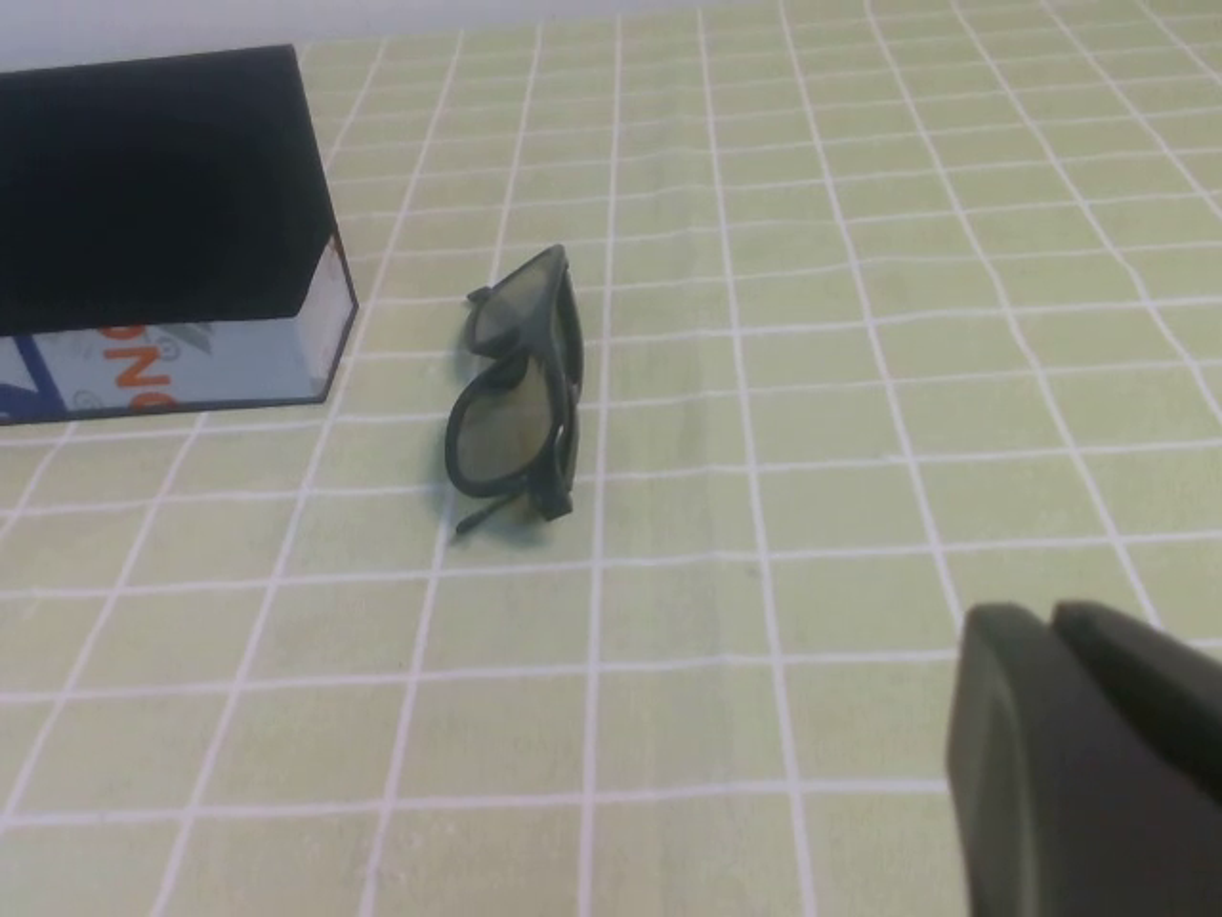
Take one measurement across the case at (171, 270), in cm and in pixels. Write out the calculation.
Actual size ~ 12.1 cm
Edge pixels: (156, 59), (182, 411)
Size in pixels = sqrt((182 - 156)**2 + (411 - 59)**2) = 353 px
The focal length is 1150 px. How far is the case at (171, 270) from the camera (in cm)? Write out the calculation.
Distance from the camera = focal length * actual size / size in pixels = 1150 * 12.1 / 353 = 39.4 cm
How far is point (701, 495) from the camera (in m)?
0.349
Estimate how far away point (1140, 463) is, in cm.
33.6
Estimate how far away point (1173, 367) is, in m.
0.368
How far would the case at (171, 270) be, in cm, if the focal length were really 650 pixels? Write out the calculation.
Distance from the camera = focal length * actual size / size in pixels = 650 * 12.1 / 353 = 22.3 cm
